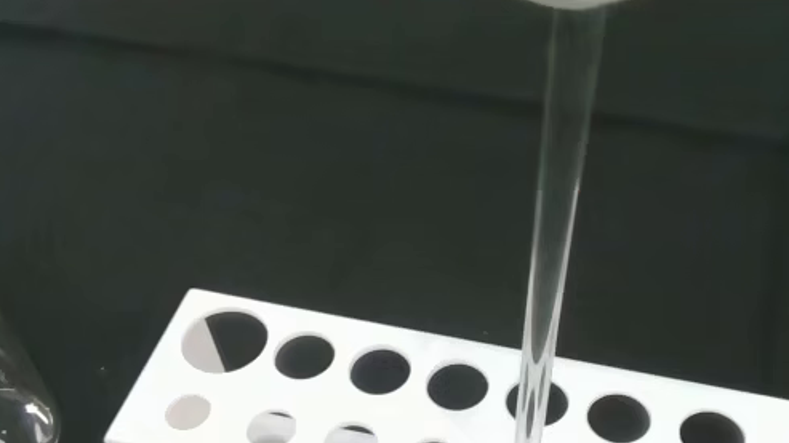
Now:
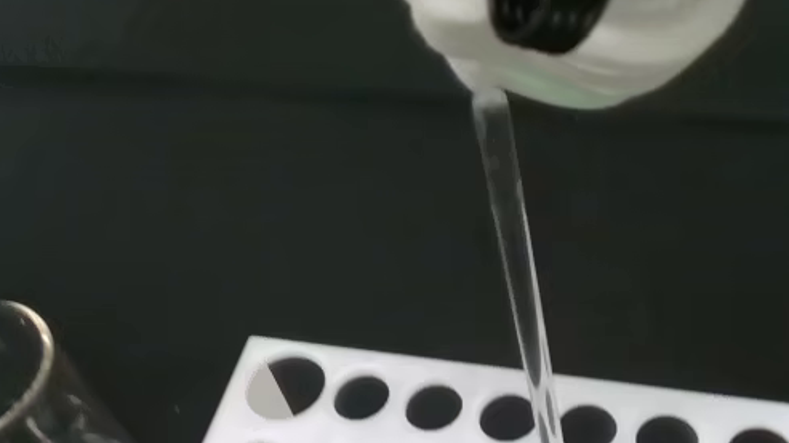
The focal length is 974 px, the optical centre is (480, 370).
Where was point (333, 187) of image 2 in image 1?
[284, 155]
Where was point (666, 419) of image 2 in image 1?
[618, 398]
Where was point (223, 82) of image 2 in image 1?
[175, 41]
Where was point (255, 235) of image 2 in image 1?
[198, 197]
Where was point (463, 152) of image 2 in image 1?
[420, 131]
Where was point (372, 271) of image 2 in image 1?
[319, 241]
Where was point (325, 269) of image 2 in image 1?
[270, 236]
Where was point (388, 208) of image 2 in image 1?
[339, 180]
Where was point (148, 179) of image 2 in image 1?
[87, 132]
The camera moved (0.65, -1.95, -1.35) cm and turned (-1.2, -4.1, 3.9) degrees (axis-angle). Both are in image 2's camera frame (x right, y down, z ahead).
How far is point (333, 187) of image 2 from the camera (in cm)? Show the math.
In image 1: (284, 155)
Lens distortion: small
With the camera's turn undone = (284, 155) rotated by (1.2, 4.1, -3.9) degrees = (340, 148)
Disparity in y = 148 - 187 = -39 px
Pixels from centre = 148 - 370 = -222 px
Depth = (focal length * move down - pixels from centre * move ahead) / disparity = (974 * (-1.95) - (-222) * (-1.35)) / (-39) = (-1899.3 - 299.7) / (-39) = -2199 / (-39) = 56.4 cm
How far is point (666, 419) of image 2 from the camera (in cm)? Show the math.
In image 1: (618, 398)
Lens distortion: small
With the camera's turn undone = (618, 398) rotated by (1.2, 4.1, -3.9) degrees = (691, 366)
Disparity in y = 366 - 419 = -53 px
Pixels from centre = 366 - 370 = -4 px
Depth = (focal length * move down - pixels from centre * move ahead) / disparity = (974 * (-1.95) - (-4) * (-1.35)) / (-53) = (-1899.3 - 5.4) / (-53) = -1904.7 / (-53) = 35.9 cm
